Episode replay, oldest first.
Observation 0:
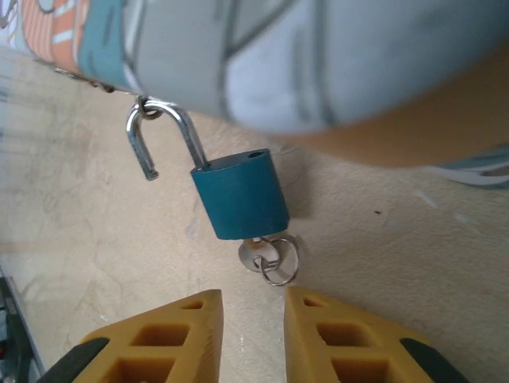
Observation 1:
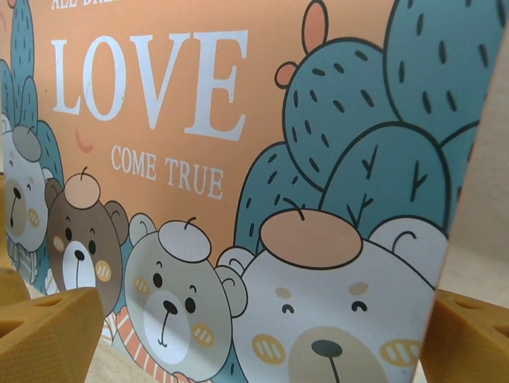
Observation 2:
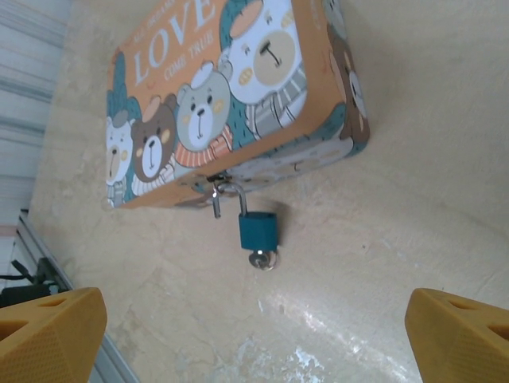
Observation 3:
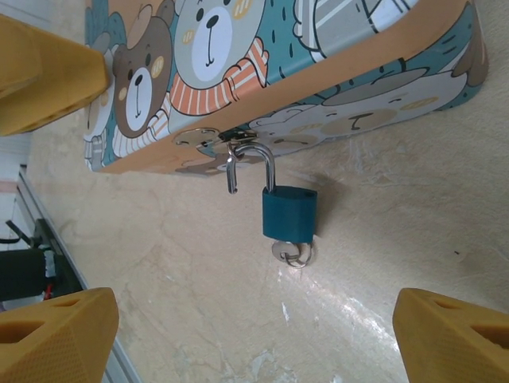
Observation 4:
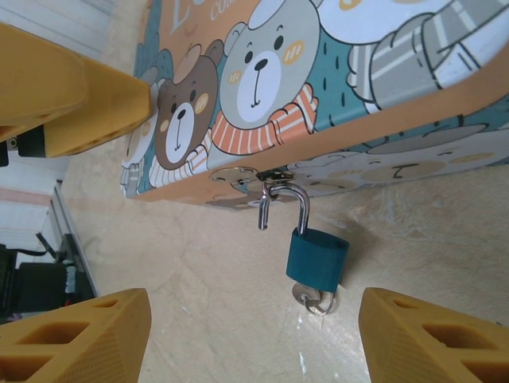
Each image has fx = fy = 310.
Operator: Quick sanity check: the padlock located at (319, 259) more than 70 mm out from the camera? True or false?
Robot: true
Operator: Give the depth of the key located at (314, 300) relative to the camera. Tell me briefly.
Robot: Depth: 151 mm.
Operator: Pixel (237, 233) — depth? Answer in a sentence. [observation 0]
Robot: I'd say 91 mm.
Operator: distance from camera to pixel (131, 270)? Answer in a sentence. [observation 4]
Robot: The depth is 310 mm.
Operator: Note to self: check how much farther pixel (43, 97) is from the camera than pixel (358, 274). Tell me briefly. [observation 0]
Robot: About 270 mm.
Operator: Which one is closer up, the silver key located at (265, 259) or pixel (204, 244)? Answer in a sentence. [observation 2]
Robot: The silver key located at (265, 259) is in front.
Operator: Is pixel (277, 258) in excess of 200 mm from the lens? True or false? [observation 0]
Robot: false
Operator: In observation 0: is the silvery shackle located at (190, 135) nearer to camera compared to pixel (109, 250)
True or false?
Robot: true
